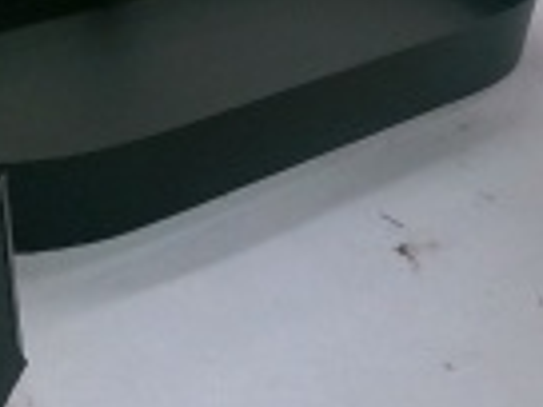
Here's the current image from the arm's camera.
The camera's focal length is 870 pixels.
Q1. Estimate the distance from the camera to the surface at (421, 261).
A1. 24.2 cm

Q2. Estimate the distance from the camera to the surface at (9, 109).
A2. 28.9 cm

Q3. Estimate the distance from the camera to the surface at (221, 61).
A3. 32.9 cm

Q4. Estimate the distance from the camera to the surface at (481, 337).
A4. 21.9 cm

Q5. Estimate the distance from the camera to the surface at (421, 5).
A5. 38.2 cm

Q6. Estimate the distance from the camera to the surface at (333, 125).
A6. 27.6 cm

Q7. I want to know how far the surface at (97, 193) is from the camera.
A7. 22.9 cm

